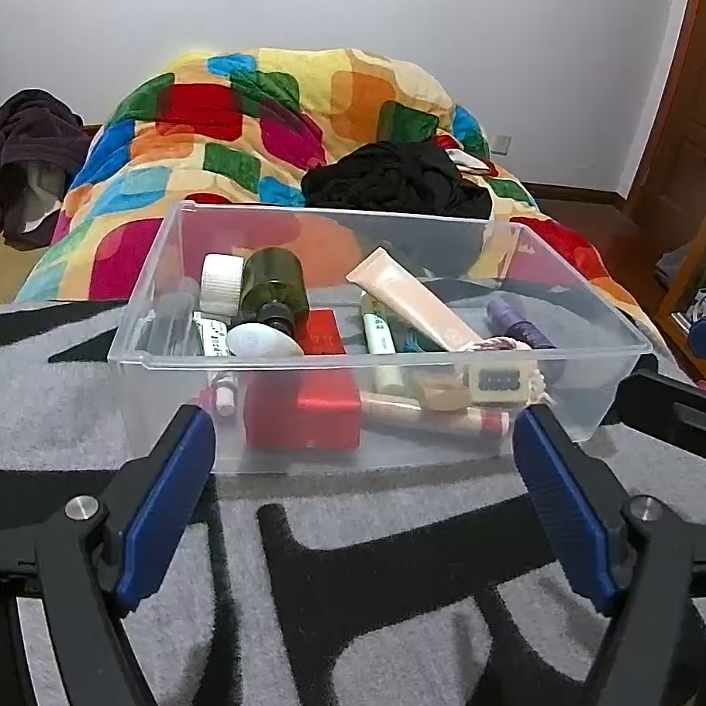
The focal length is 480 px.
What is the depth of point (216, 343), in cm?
25.2
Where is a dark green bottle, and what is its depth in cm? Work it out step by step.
Pixel: (272, 274)
Edges: (241, 285), (304, 282)
Size in pixels = sqrt((304 - 241)^2 + (285 - 282)^2) = 63 px
Real size ≈ 3.6 cm
Depth = focal length * real size / size in pixels = 480 * 3.6 / 63 = 27.4 cm
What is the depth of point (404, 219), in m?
0.31
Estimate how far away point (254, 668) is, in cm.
12.2
